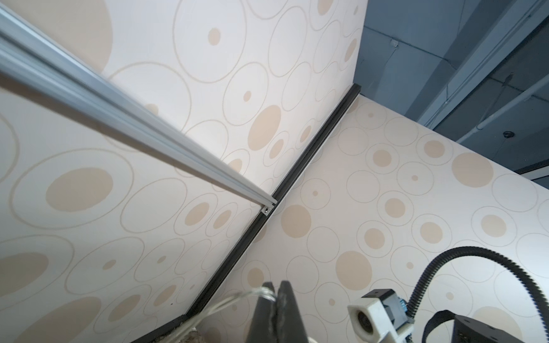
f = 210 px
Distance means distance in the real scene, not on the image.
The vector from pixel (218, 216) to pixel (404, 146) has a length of 0.629m.
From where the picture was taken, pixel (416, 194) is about 0.660m away.
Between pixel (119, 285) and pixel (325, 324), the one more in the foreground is pixel (119, 285).
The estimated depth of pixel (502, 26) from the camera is 1.624m.
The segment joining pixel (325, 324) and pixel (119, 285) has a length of 0.549m.
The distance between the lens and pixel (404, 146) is 0.707m.
